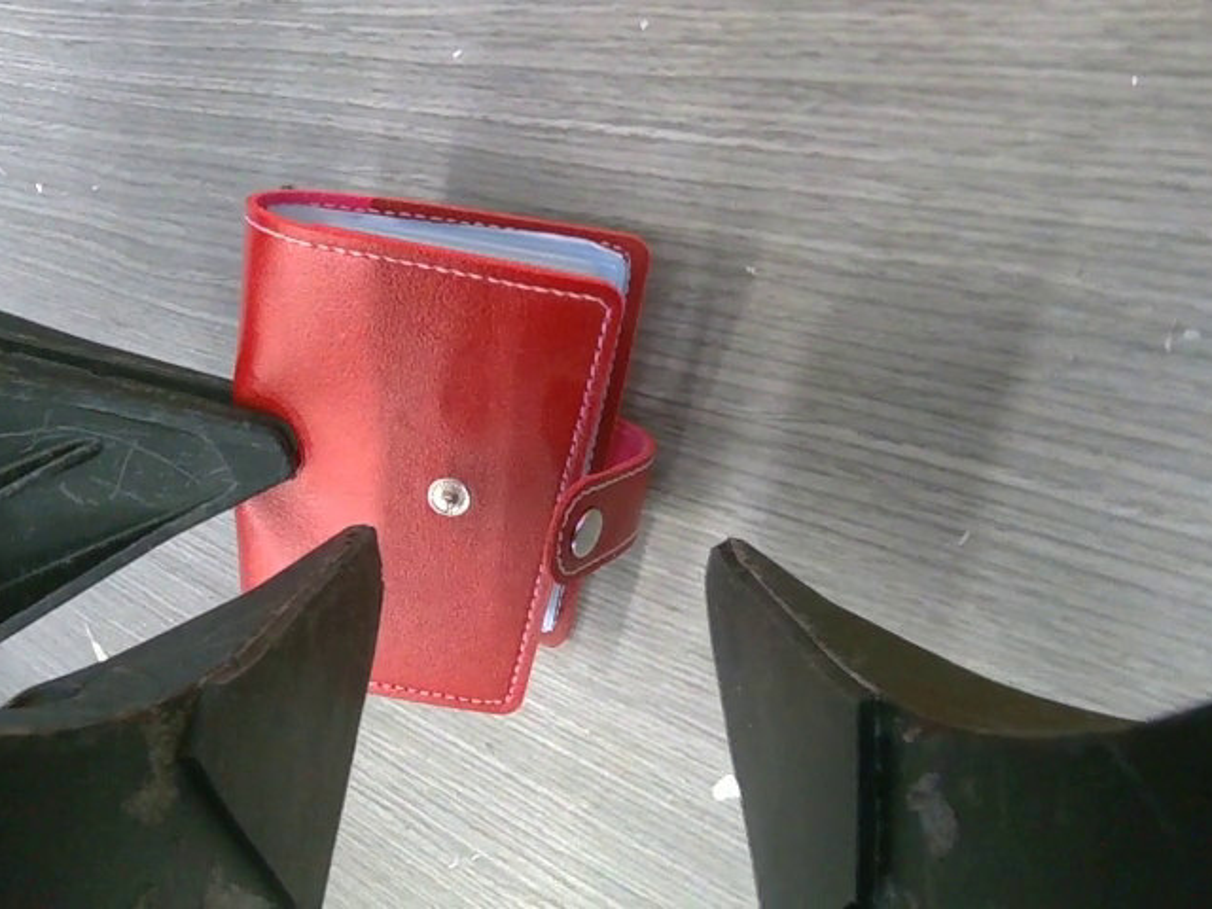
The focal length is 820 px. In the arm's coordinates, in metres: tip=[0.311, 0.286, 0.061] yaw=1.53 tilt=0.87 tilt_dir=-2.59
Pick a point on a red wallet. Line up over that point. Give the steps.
Red wallet: pixel (440, 320)
Going straight down, the gripper lands at: (570, 537)
Offset right in the picture ≈ -0.021 m
Offset up in the picture ≈ 0.040 m
Picture right, in the arm's axes = (cos(yaw), sin(yaw)) = (cos(1.53), sin(1.53)) = (0.041, 0.999)
Picture up, in the arm's axes = (-sin(yaw), cos(yaw)) = (-0.999, 0.041)
Move = offset right × picture right + offset up × picture up = -0.021 × (0.041, 0.999) + 0.040 × (-0.999, 0.041) = (-0.041, -0.019) m
New position = tip + move = (0.311, 0.286) + (-0.041, -0.019) = (0.270, 0.267) m
Length of the move = √((-0.041)² + (-0.019)²) = 0.045 m
Already lined up (within 0.02 m)? 0.045 ≥ 0.02, so no
